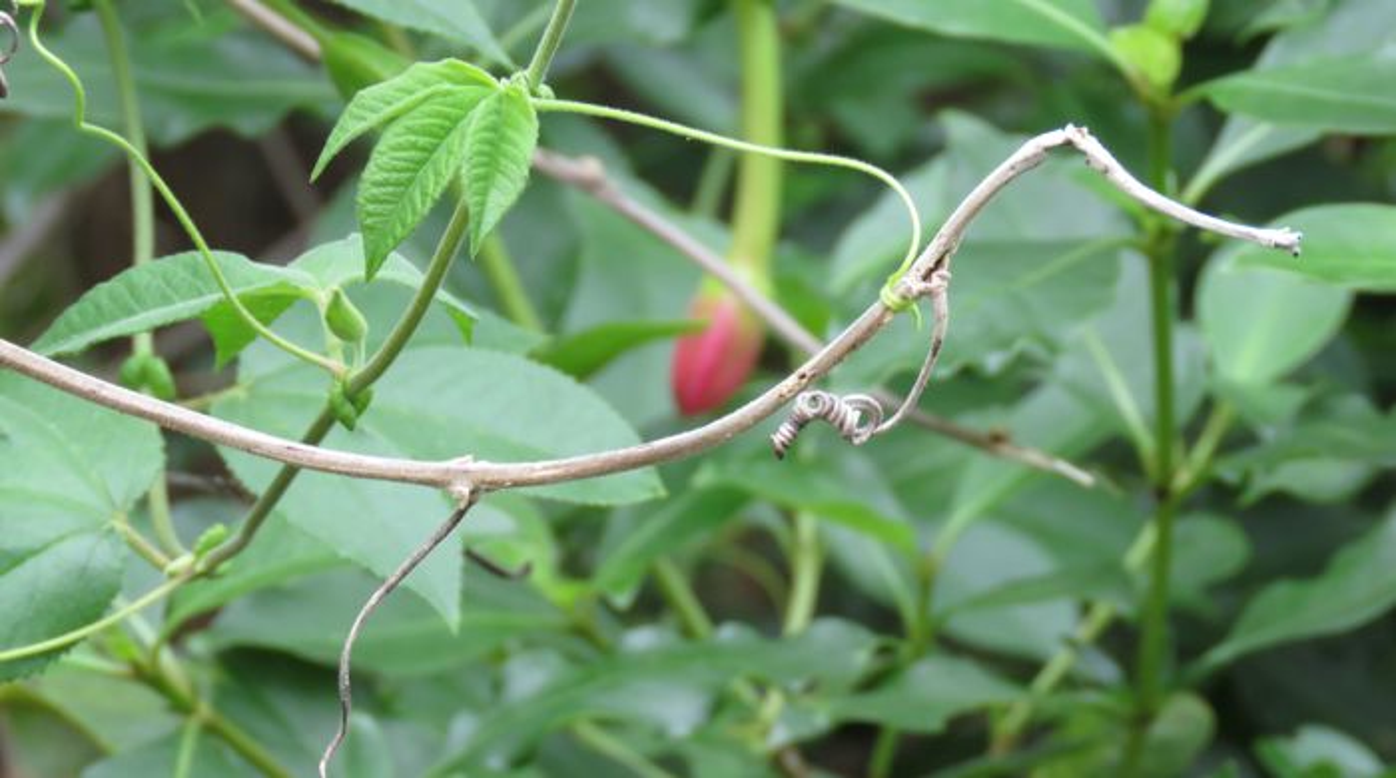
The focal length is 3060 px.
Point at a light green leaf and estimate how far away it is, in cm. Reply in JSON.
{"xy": [166, 298], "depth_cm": 50.3}
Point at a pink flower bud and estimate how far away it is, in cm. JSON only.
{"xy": [714, 354], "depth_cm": 75.3}
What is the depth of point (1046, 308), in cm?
65.8
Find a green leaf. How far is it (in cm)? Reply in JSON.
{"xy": [661, 683], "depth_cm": 66.8}
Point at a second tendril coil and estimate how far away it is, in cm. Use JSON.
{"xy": [832, 411], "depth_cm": 47.3}
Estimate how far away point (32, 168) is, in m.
0.886
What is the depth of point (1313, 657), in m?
0.904
